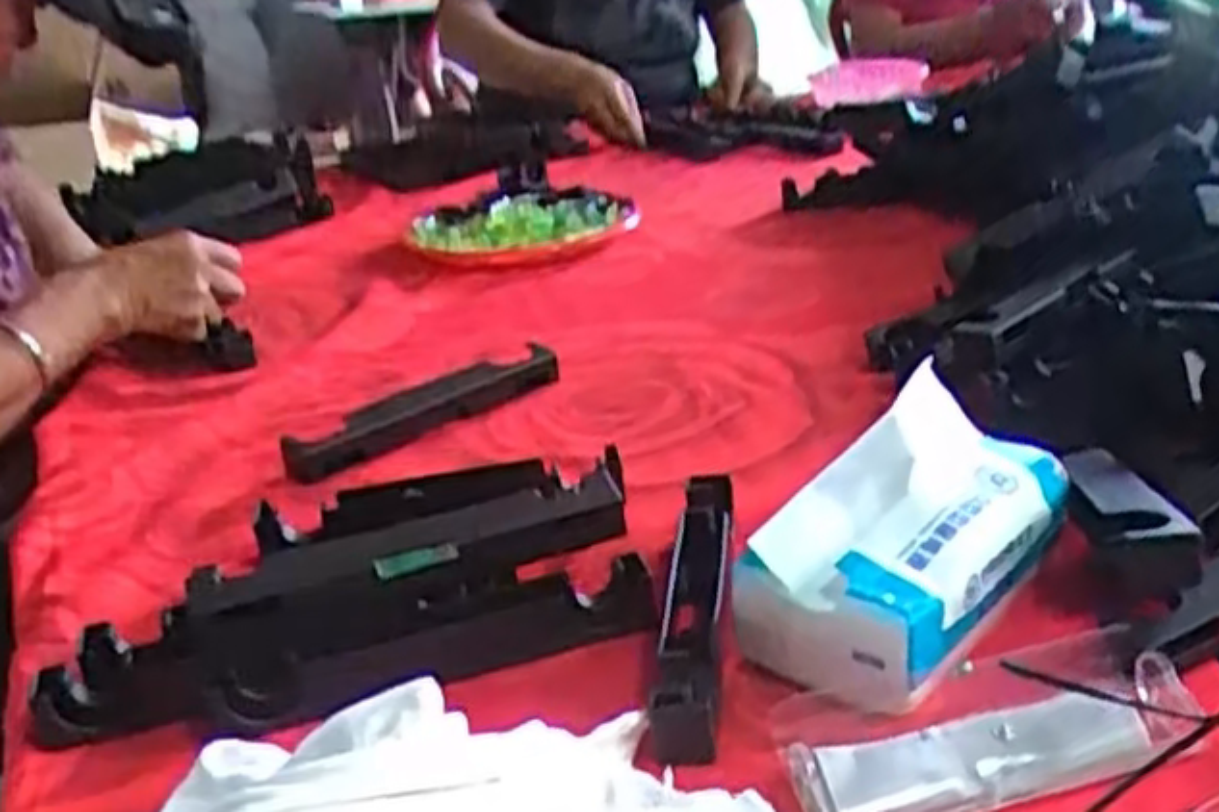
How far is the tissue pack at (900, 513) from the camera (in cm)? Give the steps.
Edges: (1005, 441), (781, 677)
Actual size ≈ 14.6 cm
Size in pixels = √((1005 - 781)² + (677 - 441)²) = 325 px
Focal length ≈ 1230 px
Distance from the camera = focal length × actual size / size in pixels = 1230 × 14.6 / 325 = 55.3 cm
